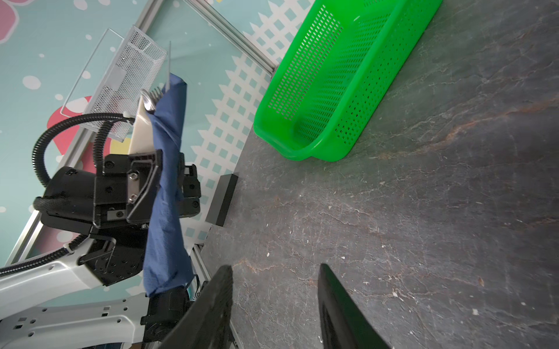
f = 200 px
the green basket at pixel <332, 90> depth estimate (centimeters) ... 43
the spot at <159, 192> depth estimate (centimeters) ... 16
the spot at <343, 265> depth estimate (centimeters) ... 27
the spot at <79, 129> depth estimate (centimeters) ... 52
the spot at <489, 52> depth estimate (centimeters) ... 23
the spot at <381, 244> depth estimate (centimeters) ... 25
